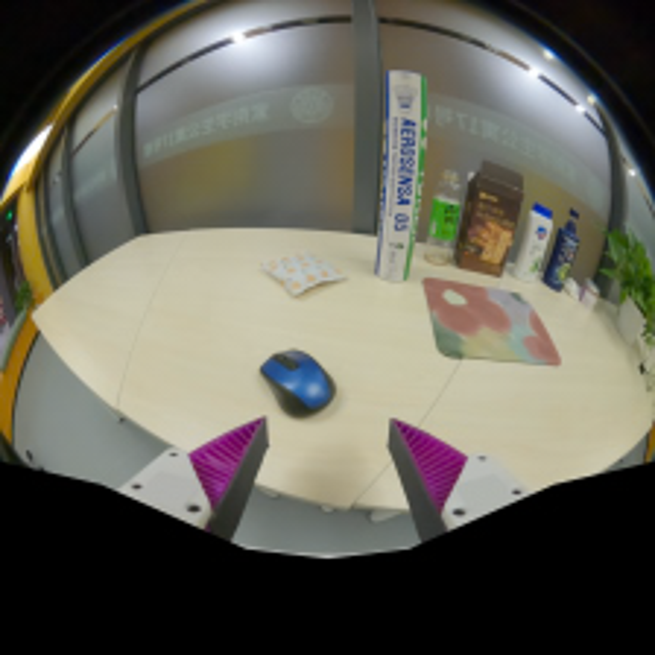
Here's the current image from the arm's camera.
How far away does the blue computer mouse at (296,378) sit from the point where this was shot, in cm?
Approximately 25.0 cm
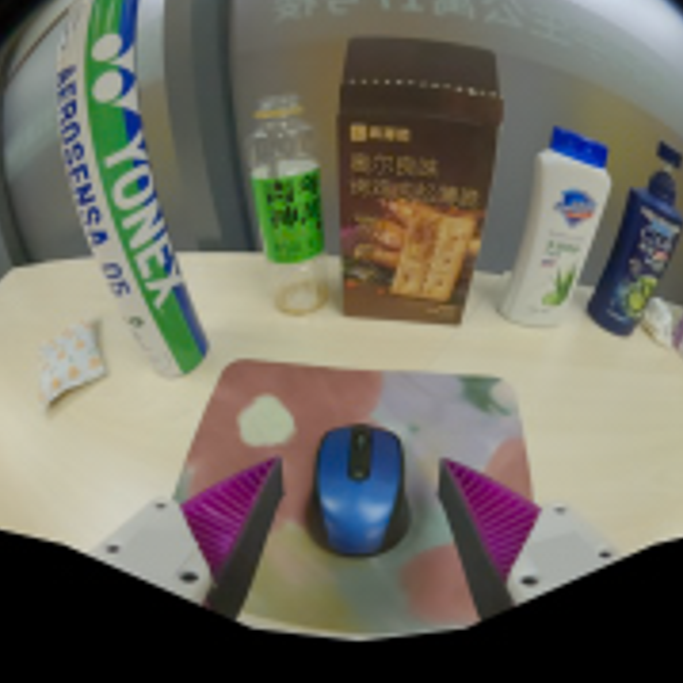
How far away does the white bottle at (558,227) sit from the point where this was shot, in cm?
Approximately 23.1 cm
